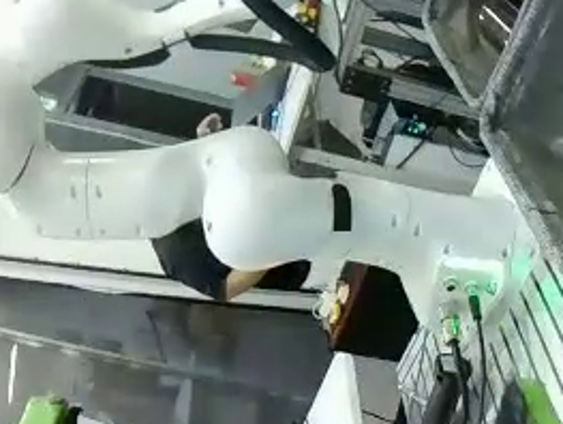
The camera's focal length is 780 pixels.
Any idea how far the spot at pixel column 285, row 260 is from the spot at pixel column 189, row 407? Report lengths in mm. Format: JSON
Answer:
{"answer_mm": 2534}
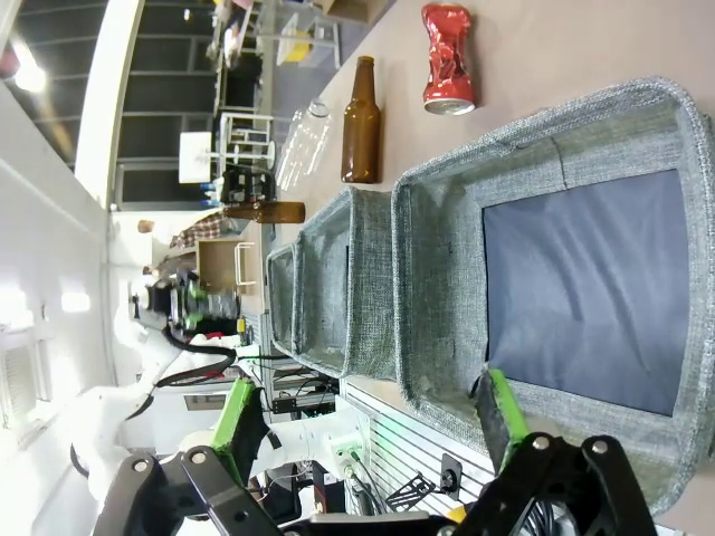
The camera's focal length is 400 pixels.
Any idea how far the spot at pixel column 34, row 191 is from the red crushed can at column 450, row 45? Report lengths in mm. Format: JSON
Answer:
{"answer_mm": 3618}
